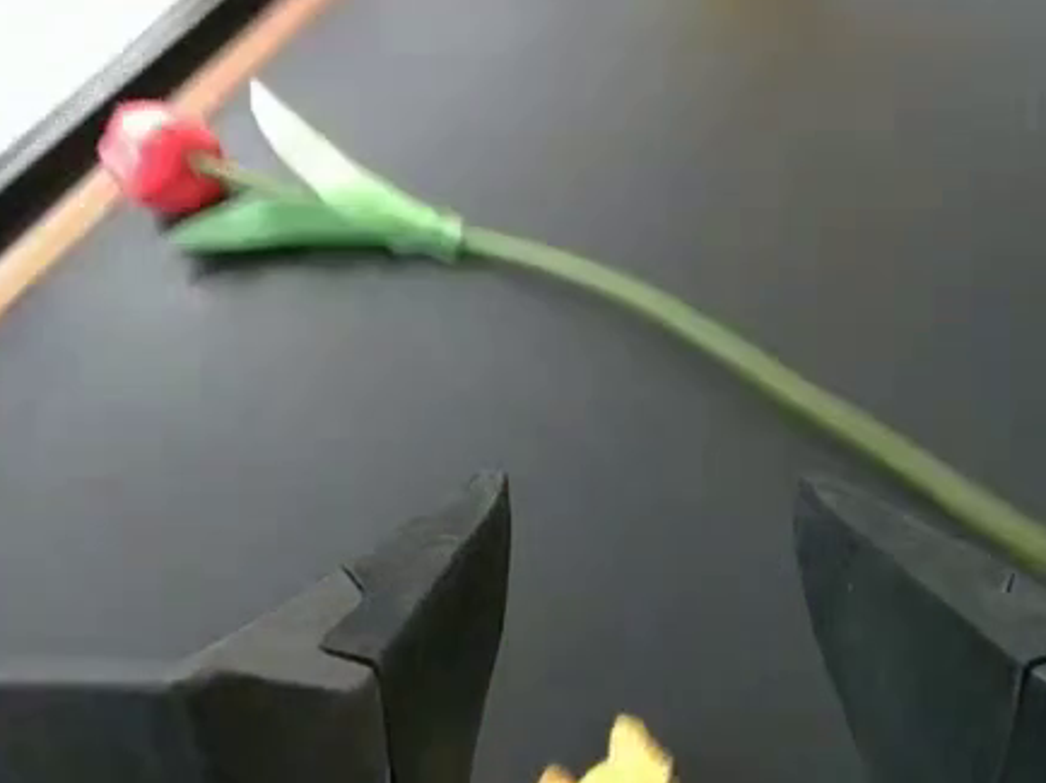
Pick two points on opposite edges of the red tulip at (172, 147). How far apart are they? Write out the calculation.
True size ≈ 3.3 cm
Edges: (138, 201), (191, 118)
Size in the image = √((191 − 138)² + (201 − 118)²) = 98 px
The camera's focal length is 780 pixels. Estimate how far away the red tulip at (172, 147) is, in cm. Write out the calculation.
Depth = focal length × true size / size in the image = 780 × 3.3 / 98 = 26.3 cm
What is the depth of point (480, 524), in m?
0.084
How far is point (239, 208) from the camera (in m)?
0.261
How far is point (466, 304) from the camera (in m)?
0.240
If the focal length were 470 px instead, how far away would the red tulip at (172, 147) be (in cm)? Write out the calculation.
Depth = focal length × true size / size in the image = 470 × 3.3 / 98 = 15.8 cm
